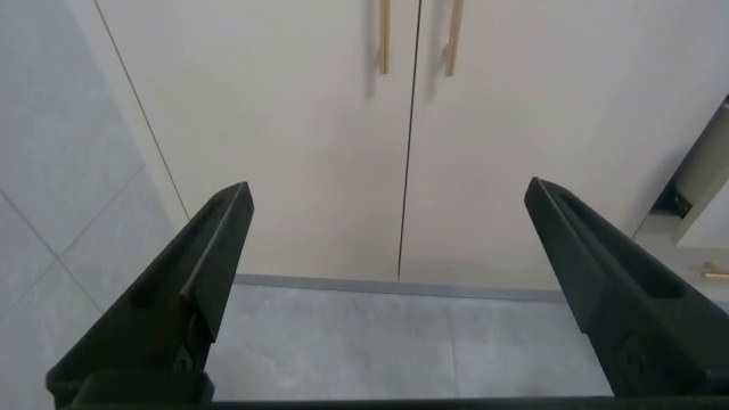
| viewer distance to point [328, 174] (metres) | 0.575 |
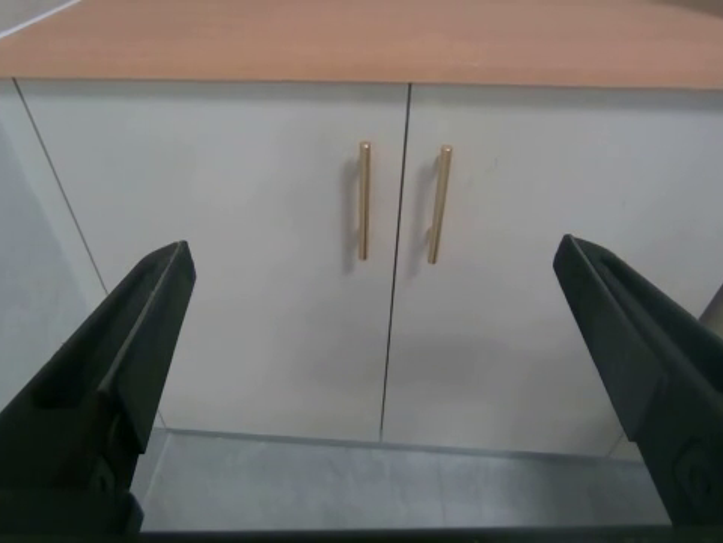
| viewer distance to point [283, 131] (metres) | 0.478 |
